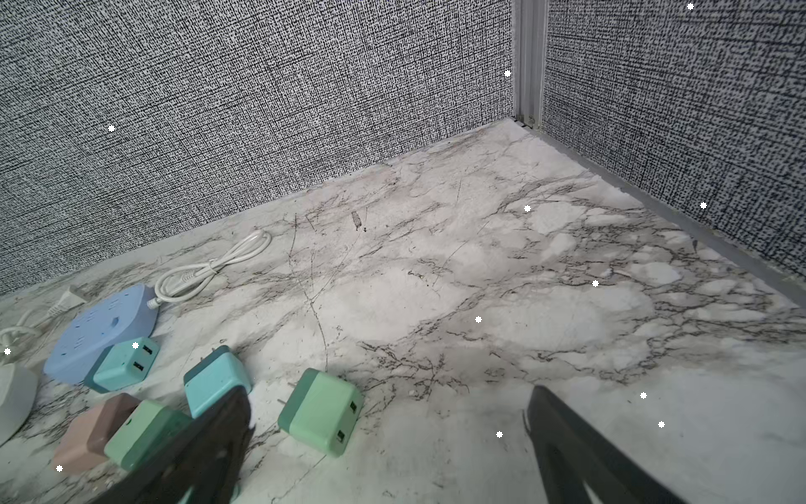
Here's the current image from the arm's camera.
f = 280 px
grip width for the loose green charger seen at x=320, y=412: 2 inches
